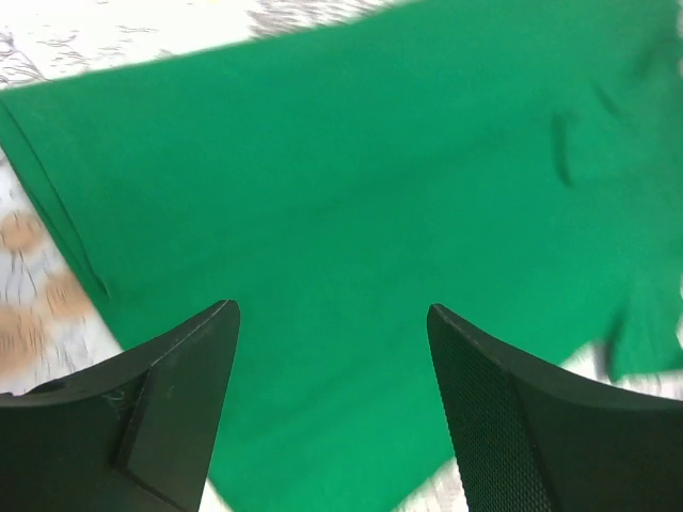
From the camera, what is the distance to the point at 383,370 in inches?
12.29

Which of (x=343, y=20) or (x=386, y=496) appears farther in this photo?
(x=386, y=496)

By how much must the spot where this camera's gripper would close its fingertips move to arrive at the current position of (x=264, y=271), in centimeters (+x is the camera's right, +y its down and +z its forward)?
(-4.2, -1.1, 11.5)

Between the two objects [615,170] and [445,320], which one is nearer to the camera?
[445,320]

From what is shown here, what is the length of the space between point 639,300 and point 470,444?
471 mm

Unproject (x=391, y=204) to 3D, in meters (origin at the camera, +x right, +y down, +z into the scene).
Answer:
(0.042, -0.040, 0.302)

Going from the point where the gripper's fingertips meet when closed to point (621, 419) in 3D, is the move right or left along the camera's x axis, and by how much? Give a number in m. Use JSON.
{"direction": "right", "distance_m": 0.035}

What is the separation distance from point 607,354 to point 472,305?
0.215m

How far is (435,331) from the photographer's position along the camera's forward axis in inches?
5.36

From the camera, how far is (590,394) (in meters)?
0.069

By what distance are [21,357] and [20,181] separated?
0.293 feet

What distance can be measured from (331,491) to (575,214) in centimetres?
32.6

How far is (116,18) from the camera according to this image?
0.709 ft

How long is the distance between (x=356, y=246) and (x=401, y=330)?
0.075 meters

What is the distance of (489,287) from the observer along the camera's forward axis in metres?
0.352

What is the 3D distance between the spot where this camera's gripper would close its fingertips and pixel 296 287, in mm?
128

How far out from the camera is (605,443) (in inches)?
2.04

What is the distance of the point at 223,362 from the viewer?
13.6 cm

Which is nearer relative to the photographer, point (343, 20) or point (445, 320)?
point (445, 320)

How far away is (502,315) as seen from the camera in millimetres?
363

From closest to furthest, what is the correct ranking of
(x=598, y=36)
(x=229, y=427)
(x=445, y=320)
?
(x=445, y=320)
(x=229, y=427)
(x=598, y=36)

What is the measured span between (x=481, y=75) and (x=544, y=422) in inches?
12.67

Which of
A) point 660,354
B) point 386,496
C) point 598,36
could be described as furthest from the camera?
point 660,354

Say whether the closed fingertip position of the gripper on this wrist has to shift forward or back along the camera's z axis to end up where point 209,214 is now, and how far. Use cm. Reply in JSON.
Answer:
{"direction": "forward", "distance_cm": 9.7}

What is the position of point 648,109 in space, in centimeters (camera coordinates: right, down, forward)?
(32.6, -15.6, 42.8)

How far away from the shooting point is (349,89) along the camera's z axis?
27.7cm

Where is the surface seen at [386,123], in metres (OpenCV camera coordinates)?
(0.038, -0.096, 0.292)
